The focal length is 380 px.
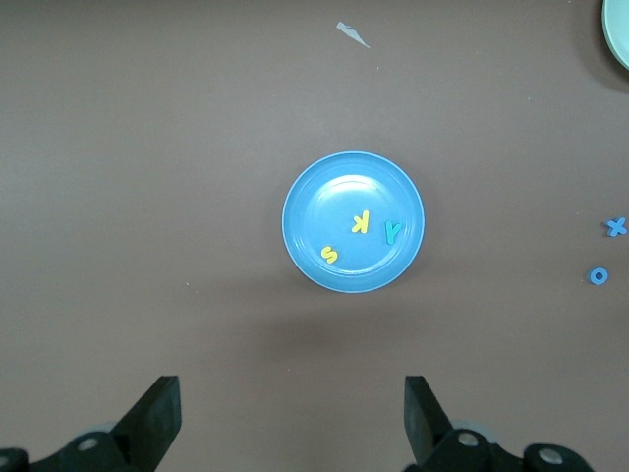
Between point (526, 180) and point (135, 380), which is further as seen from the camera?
point (135, 380)

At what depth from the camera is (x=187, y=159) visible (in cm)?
54.9

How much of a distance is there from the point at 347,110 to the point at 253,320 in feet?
1.100

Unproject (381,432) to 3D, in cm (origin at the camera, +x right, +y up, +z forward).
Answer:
(10.0, -29.9, 59.1)

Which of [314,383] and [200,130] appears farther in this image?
[314,383]

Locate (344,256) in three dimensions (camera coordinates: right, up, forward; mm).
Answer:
(39, -23, 552)

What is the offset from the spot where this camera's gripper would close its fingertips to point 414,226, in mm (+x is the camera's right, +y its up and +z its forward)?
(146, 81, 371)

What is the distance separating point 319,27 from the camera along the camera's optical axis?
522 millimetres

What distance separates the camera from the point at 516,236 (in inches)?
21.66

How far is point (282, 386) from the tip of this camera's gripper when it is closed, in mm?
455

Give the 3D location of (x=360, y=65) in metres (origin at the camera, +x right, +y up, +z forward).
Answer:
(0.059, 0.243, 0.527)

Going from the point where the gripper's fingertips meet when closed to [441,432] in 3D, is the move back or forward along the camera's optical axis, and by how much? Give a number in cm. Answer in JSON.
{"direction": "back", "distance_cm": 5.2}

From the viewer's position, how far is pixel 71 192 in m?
0.558

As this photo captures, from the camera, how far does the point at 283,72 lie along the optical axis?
1.741 ft

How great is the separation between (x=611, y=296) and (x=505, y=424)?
24.9 cm

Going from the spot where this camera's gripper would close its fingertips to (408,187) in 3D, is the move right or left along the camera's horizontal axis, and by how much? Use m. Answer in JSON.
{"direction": "right", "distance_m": 0.135}

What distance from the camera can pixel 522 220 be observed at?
0.547 metres

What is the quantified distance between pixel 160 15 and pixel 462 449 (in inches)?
24.37

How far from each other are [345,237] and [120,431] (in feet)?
1.476

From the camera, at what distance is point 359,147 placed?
54.1 centimetres

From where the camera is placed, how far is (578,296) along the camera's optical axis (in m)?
0.558

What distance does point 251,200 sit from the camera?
0.553m

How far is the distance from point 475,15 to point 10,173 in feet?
2.304

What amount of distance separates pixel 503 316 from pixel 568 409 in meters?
0.183
